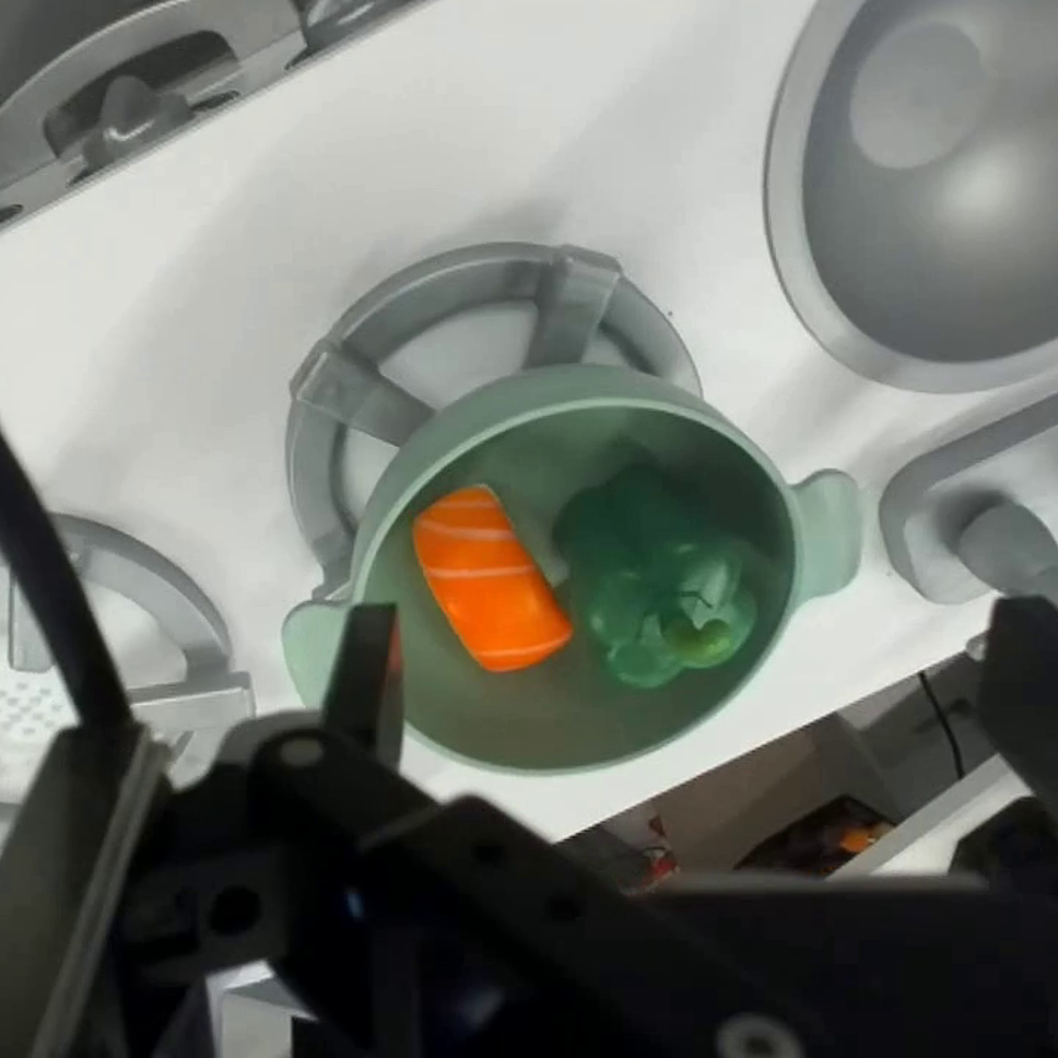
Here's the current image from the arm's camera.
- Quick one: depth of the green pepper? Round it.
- 28 cm, roughly.
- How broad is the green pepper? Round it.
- 5 cm
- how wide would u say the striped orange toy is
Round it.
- Just about 3 cm.
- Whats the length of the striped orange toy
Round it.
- About 5 cm.
